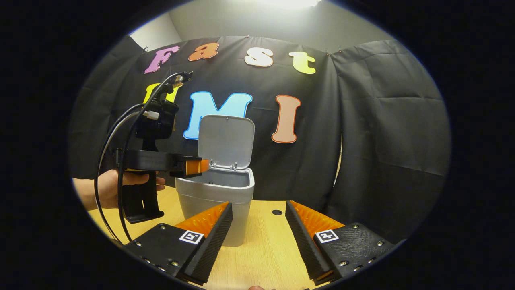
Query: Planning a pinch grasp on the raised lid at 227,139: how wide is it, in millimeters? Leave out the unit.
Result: 191
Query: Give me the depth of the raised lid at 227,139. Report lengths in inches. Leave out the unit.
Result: 16.4
